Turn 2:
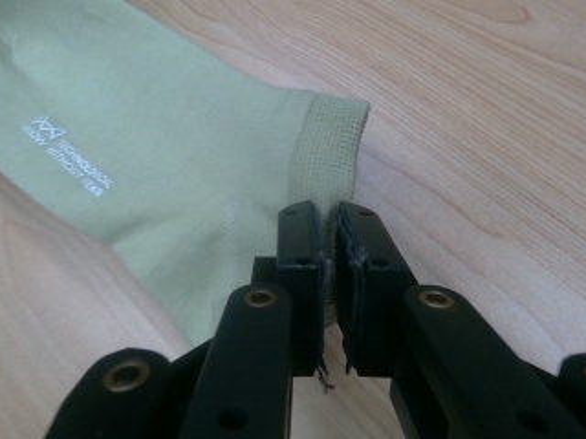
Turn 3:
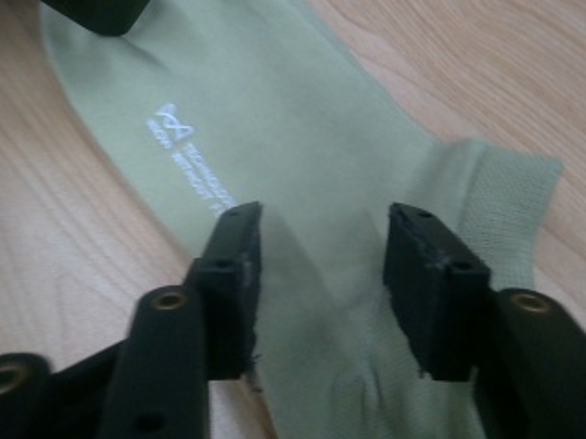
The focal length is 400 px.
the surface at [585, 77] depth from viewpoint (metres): 0.136
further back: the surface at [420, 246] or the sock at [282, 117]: sock at [282, 117]
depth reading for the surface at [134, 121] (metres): 0.104
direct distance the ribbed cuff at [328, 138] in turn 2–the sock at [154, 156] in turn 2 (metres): 0.083
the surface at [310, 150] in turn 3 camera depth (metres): 0.104
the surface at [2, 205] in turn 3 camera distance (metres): 0.121
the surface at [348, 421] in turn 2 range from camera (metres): 0.131
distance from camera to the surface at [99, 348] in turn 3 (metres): 0.108
